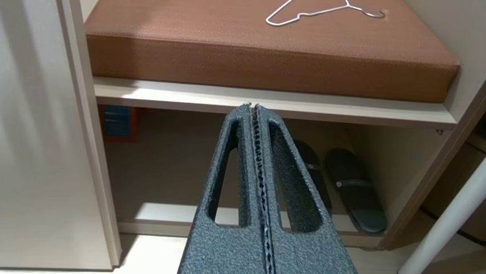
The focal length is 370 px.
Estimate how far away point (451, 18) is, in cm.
70.9
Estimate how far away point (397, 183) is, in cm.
85.4
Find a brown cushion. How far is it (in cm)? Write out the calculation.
Location: (178, 29)
Endpoints: (90, 14), (440, 41)
Size in the image = √((440 - 90)² + (41 - 14)²) = 351 px
Real size ≈ 66.6 cm
Depth = focal length × real size / size in the image = 370 × 66.6 / 351 = 70.2 cm
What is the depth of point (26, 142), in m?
0.584
